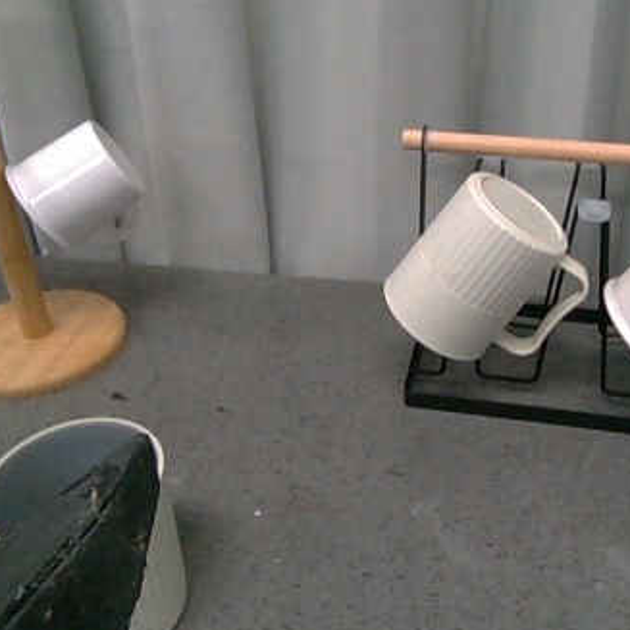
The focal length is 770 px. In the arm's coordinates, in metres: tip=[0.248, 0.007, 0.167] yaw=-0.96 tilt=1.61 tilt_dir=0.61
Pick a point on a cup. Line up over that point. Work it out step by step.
Cup: pixel (494, 243)
Where the gripper would land: below the picture
Offset right in the picture ≈ 0.046 m
Offset up in the picture ≈ 0.330 m
Picture right, in the arm's axes = (cos(yaw), sin(yaw)) = (cos(-0.96), sin(-0.96)) = (0.574, -0.819)
Picture up, in the arm's axes = (-sin(yaw), cos(yaw)) = (0.819, 0.574)
Move = offset right × picture right + offset up × picture up = 0.046 × (0.574, -0.819) + 0.330 × (0.819, 0.574) = (0.297, 0.152) m
New position = tip + move = (0.248, 0.007) + (0.297, 0.152) = (0.545, 0.159) m
Length of the move = √(0.297² + 0.152²) = 0.334 m
Lined up before moving (within 0.02 m)? 0.334 ≥ 0.02, so no
